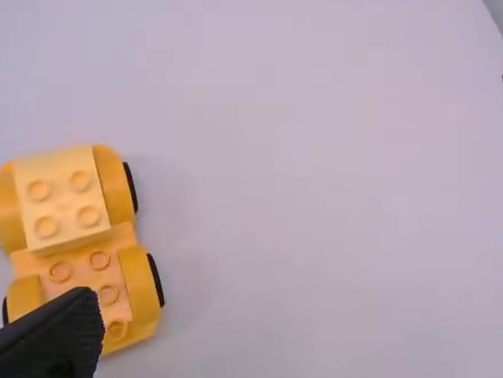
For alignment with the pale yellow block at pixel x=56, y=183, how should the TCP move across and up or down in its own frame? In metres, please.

left: 0.111; down: 0.025

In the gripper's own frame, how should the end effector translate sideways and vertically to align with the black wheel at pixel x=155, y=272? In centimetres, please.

left: 7.7; down: 7.5

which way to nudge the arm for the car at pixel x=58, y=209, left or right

left

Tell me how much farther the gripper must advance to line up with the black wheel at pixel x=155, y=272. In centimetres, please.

9.6

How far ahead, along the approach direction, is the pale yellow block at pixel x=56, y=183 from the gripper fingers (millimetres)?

94

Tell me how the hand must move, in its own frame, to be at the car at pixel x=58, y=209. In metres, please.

left: 0.108; down: 0.033; forward: 0.086

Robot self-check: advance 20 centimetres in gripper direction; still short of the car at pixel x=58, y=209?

No

